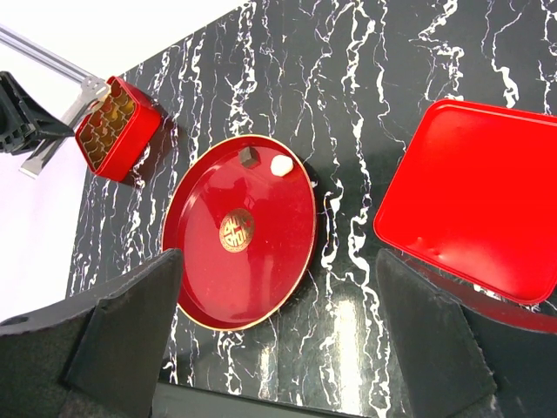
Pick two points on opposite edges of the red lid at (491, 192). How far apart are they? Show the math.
Real size ≈ 18.8 cm
Edges: (455, 273), (527, 112)
Size in the image = √((527 − 455)² + (273 − 112)²) = 176 px
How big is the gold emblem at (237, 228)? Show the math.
Real size ≈ 6.8 cm
Edges: (227, 249), (246, 211)
Size in the image = √((246 − 227)² + (249 − 211)²) = 42 px
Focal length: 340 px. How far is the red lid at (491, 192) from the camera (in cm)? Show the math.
Depth = focal length × real size ÷ size in the image = 340 × 18.8 ÷ 176 = 36.3 cm
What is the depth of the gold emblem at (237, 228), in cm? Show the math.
Depth = focal length × real size ÷ size in the image = 340 × 6.8 ÷ 42 = 55.0 cm
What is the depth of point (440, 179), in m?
0.39
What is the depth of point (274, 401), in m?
0.45
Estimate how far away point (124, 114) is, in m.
0.76
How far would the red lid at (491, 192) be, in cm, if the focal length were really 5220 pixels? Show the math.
Depth = focal length × real size ÷ size in the image = 5220 × 18.8 ÷ 176 = 557.6 cm
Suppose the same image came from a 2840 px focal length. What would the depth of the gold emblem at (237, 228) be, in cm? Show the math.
Depth = focal length × real size ÷ size in the image = 2840 × 6.8 ÷ 42 = 459.8 cm
